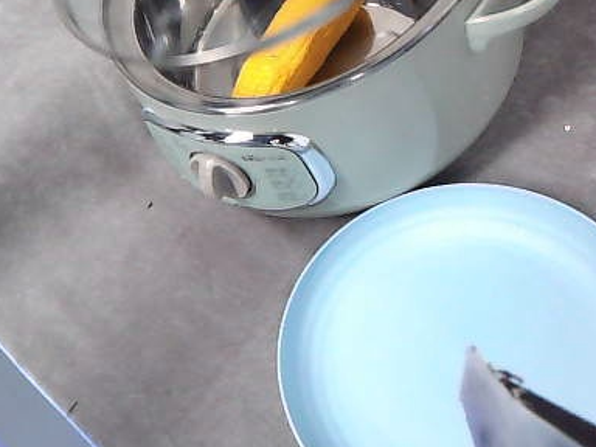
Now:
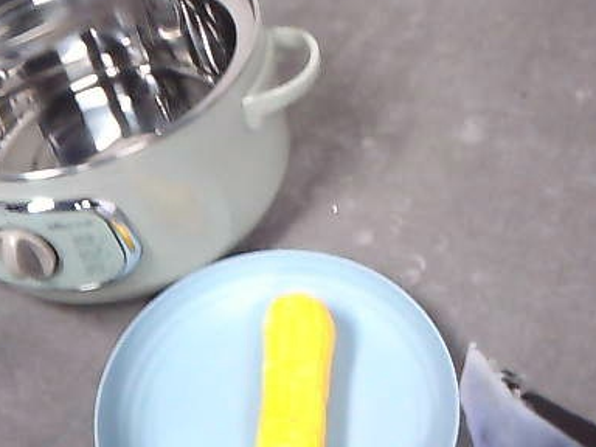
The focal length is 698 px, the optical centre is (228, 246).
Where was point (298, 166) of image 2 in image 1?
[531, 67]
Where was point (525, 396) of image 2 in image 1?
on the gripper
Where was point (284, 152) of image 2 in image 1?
[514, 63]
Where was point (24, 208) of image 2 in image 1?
[220, 139]
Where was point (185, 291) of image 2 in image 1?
[379, 220]
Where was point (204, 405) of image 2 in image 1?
[385, 340]
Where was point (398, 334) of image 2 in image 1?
out of view
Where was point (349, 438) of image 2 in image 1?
hidden
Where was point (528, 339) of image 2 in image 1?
out of view
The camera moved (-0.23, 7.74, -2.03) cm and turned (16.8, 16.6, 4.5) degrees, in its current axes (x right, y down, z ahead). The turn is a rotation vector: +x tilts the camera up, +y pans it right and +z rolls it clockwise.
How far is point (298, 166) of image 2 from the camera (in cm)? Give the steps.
In image 1: (531, 67)
Lens distortion: small
Without the rotation = (531, 67) rotated by (-16.8, -16.6, -4.5) degrees = (300, 269)
Parallax in y = 269 - 166 = 103 px
Pixels from centre = 269 - 246 = 23 px
Depth = (focal length × move down - pixels from centre × move ahead) / parallax = (698 × 7.74 - 23 × (-2.03)) / 103 = (5402.52 - (-46.69)) / 103 = 5449.21 / 103 = 52.9 cm
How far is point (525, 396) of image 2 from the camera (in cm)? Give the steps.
In image 1: it moves with the camera, so can't triangulate
Depth by eye ≈ 11.7 cm
